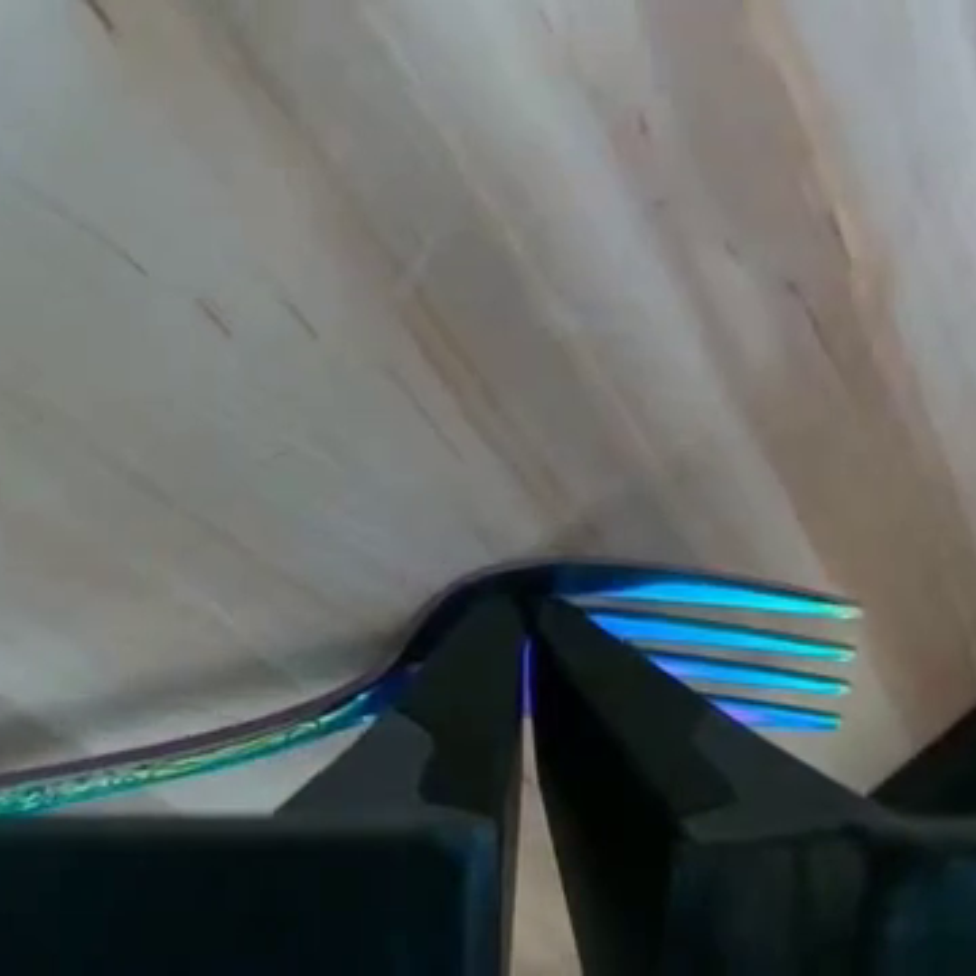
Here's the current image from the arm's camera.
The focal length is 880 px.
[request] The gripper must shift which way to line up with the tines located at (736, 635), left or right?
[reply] Right, as far as I can tell.
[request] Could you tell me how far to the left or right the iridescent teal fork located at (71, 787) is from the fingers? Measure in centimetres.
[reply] For the iridescent teal fork located at (71, 787): 5.3cm to the left.
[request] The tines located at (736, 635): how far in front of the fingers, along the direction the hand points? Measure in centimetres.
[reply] Approx. 1.7cm.
